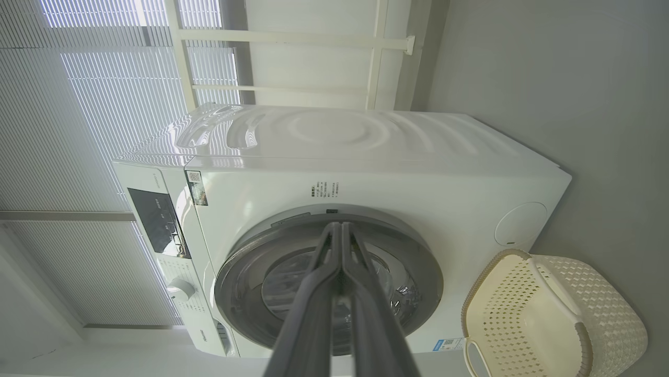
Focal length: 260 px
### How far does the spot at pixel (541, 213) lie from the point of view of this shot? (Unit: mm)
463 mm.

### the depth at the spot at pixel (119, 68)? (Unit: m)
1.068 m.

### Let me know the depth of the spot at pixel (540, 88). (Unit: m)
0.511 m.

